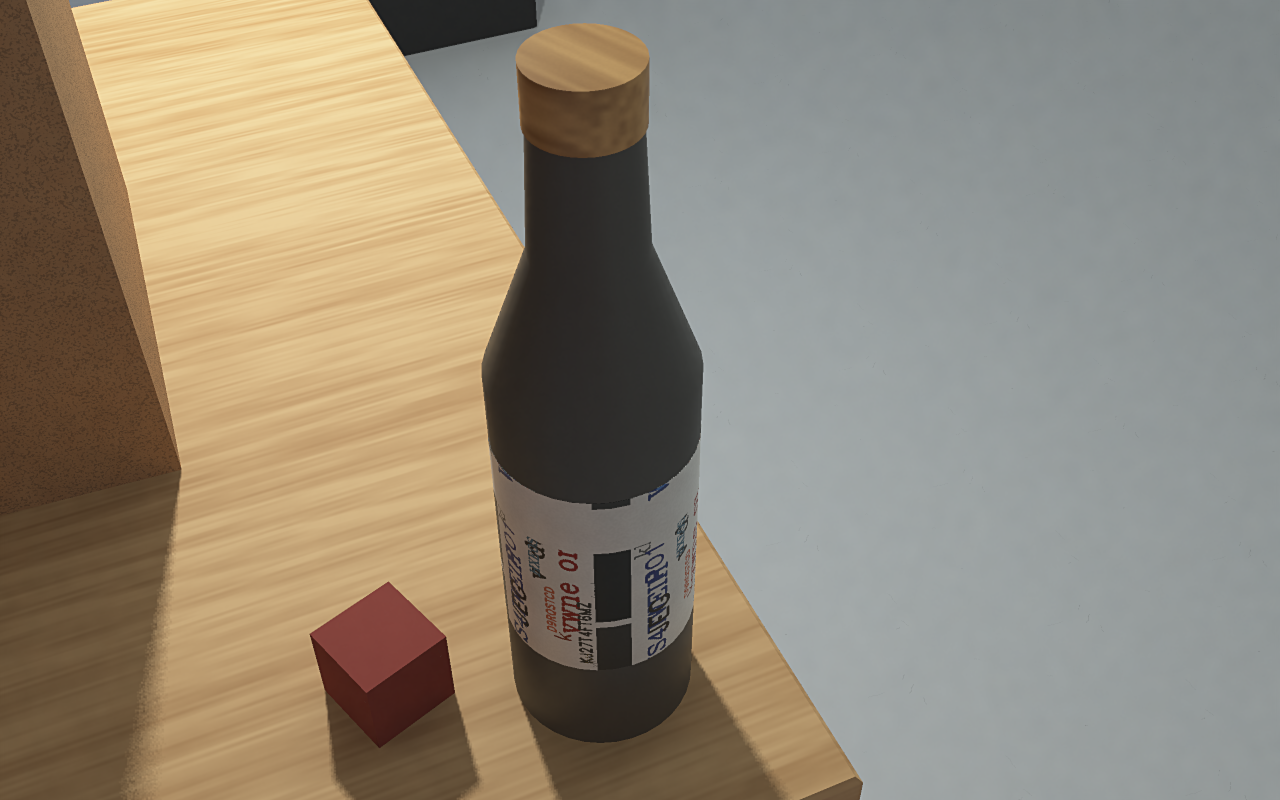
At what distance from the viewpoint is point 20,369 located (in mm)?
482

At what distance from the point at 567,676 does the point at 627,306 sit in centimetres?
13.9

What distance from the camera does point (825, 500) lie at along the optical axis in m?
1.38

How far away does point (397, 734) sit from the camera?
0.45 m

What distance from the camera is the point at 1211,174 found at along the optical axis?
1785mm

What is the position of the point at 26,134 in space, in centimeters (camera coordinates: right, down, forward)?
(-18.9, -8.2, 42.8)

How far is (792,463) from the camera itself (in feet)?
4.64

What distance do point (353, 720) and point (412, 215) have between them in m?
0.28

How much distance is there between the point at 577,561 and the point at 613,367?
0.07 m

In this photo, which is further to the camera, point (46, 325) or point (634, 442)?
point (46, 325)

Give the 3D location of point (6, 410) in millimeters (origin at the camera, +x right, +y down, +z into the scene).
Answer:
(-224, 4, 491)

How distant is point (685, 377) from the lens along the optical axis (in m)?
0.36

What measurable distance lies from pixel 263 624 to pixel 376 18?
430 millimetres

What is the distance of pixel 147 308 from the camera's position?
58.8 centimetres

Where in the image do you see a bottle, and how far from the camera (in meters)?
(593, 406), 0.350 meters

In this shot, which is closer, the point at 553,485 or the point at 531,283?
the point at 531,283

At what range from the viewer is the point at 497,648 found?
0.48 m
